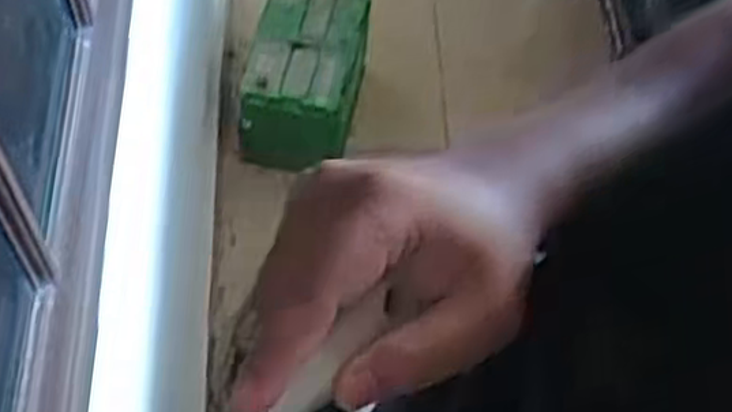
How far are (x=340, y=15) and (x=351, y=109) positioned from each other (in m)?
0.154

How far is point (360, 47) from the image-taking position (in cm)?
157.7

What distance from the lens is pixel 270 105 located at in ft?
4.877

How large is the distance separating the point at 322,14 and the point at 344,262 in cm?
131.6

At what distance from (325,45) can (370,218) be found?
4.197ft

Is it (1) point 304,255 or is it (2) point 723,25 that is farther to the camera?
(2) point 723,25

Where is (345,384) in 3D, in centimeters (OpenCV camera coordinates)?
(-0.7, 5.8, 33.0)

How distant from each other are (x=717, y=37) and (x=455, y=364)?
0.681 ft

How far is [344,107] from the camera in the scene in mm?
1589

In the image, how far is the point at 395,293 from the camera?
1.156 feet

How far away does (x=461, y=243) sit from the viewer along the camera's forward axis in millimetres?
340

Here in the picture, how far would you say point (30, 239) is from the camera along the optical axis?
0.629 meters

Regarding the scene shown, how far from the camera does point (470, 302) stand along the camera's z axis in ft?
1.124

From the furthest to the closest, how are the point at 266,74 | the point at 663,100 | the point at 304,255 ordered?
the point at 266,74
the point at 663,100
the point at 304,255

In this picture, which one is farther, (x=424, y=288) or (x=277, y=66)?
(x=277, y=66)

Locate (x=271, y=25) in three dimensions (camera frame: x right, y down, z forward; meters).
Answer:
(-0.146, -0.279, 1.548)

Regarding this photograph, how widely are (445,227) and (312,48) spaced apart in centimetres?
127.5

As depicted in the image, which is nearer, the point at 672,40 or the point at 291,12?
the point at 672,40

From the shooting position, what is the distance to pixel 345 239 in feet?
1.060

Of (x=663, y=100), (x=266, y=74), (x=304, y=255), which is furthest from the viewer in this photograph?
(x=266, y=74)

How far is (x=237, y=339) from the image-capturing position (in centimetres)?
142.2

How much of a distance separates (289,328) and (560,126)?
163 mm

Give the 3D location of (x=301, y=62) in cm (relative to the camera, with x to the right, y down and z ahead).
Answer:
(-10.0, -22.3, 155.7)
